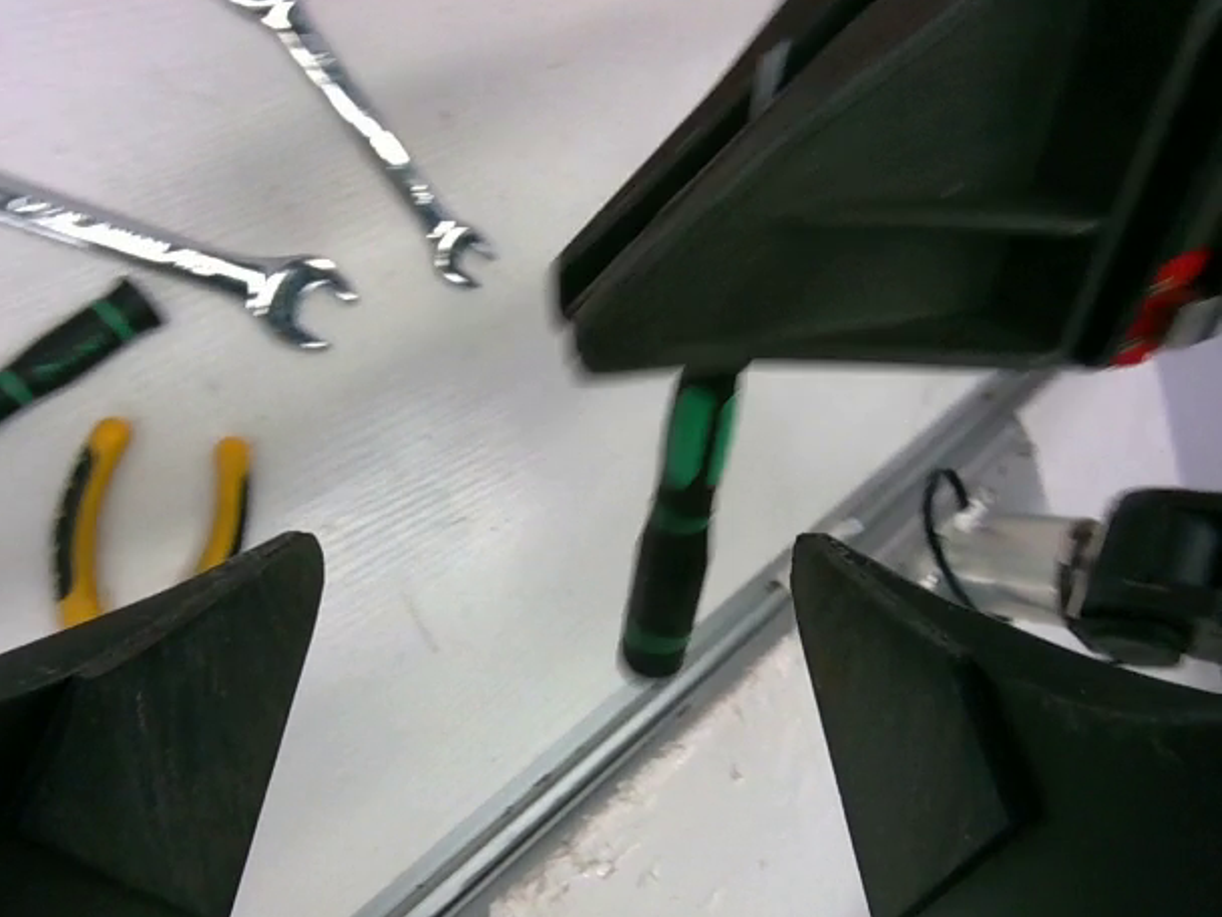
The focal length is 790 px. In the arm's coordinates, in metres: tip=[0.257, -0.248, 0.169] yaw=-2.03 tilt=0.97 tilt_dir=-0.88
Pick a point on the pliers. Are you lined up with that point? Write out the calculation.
Pliers: pixel (77, 582)
Spot straight below the gripper: (336, 495)
Offset right in the image: about -0.085 m
Offset up in the image: about -0.024 m
Image right, in the arm's axes = (cos(yaw), sin(yaw)) = (cos(-2.03), sin(-2.03)) = (-0.443, -0.896)
Image up, in the arm's axes = (-sin(yaw), cos(yaw)) = (0.896, -0.443)
Move = offset right * image right + offset up * image up = -0.085 * (-0.443, -0.896) + (-0.024) * (0.896, -0.443) = (0.016, 0.087) m
Target = tip + move = (0.257, -0.248) + (0.016, 0.087) = (0.273, -0.161) m
Length of the move = sqrt(0.016^2 + 0.087^2) = 0.088 m
Lined up (within 0.02 m)? 0.088 >= 0.02, so no
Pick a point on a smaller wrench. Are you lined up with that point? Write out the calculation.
Smaller wrench: pixel (278, 1)
Spot straight below the gripper: (336, 495)
Offset right in the image: about -0.020 m
Offset up in the image: about 0.180 m
Image right, in the arm's axes = (cos(yaw), sin(yaw)) = (cos(-2.03), sin(-2.03)) = (-0.443, -0.896)
Image up, in the arm's axes = (-sin(yaw), cos(yaw)) = (0.896, -0.443)
Move = offset right * image right + offset up * image up = -0.020 * (-0.443, -0.896) + 0.180 * (0.896, -0.443) = (0.170, -0.062) m
Target = tip + move = (0.257, -0.248) + (0.170, -0.062) = (0.427, -0.310) m
Length of the move = sqrt(0.170^2 + (-0.062)^2) = 0.181 m
Lined up (within 0.02 m)? 0.181 >= 0.02, so no
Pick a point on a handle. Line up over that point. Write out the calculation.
Handle: pixel (93, 332)
Spot straight below the gripper: (336, 495)
Offset right in the image: about -0.078 m
Offset up in the image: about 0.055 m
Image right, in the arm's axes = (cos(yaw), sin(yaw)) = (cos(-2.03), sin(-2.03)) = (-0.443, -0.896)
Image up, in the arm's axes = (-sin(yaw), cos(yaw)) = (0.896, -0.443)
Move = offset right * image right + offset up * image up = -0.078 * (-0.443, -0.896) + 0.055 * (0.896, -0.443) = (0.084, 0.046) m
Target = tip + move = (0.257, -0.248) + (0.084, 0.046) = (0.341, -0.202) m
Length of the move = sqrt(0.084^2 + 0.046^2) = 0.096 m
Already lined up (within 0.02 m)? 0.096 >= 0.02, so no
